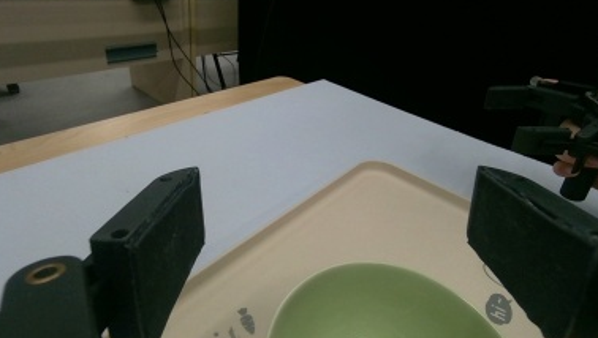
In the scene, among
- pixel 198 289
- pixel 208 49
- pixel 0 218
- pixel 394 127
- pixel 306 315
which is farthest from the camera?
pixel 208 49

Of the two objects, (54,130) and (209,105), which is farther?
(54,130)

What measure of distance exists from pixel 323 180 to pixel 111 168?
0.722 feet

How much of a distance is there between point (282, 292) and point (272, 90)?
45.4 centimetres

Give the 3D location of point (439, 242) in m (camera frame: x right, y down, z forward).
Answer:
(0.130, 0.068, 0.317)

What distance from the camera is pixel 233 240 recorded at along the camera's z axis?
28.6 centimetres

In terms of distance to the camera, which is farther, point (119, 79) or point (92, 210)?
point (119, 79)

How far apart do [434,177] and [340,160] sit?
0.379 ft

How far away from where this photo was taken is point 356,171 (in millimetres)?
390

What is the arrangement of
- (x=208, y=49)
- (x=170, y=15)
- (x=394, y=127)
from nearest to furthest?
(x=394, y=127) → (x=170, y=15) → (x=208, y=49)

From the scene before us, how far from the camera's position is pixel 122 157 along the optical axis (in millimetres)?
362

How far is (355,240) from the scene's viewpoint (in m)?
0.30

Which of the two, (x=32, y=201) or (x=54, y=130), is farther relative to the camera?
(x=54, y=130)

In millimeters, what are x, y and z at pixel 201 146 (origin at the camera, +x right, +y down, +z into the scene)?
(-115, -27, 404)

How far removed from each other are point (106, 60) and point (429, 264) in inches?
54.73

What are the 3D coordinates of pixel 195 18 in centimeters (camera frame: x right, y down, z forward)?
(-45.2, -66.0, 147.9)

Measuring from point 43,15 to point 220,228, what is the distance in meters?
1.20

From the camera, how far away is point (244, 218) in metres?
0.31

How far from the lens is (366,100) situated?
616mm

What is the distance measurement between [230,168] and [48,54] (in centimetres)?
113.8

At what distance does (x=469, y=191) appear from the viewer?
400mm

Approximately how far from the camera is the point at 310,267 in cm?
27.0

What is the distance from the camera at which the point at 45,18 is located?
1073 millimetres
